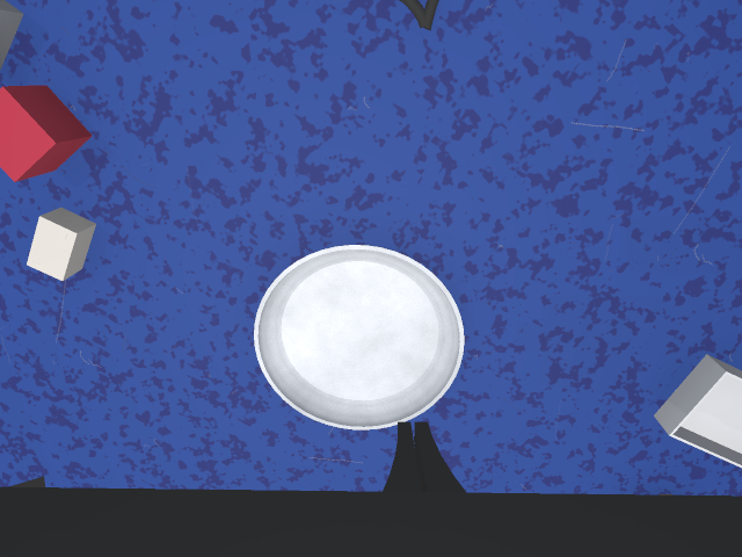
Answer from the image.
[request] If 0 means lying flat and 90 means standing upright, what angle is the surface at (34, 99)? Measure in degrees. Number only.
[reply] 90
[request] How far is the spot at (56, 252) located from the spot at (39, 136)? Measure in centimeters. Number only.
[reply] 8
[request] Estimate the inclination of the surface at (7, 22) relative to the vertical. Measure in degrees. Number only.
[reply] 0
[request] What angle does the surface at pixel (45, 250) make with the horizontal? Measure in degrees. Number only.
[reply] 0
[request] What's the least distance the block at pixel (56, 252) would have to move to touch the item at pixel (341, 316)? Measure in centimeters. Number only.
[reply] 12
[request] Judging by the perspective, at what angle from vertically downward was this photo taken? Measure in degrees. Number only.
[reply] 22
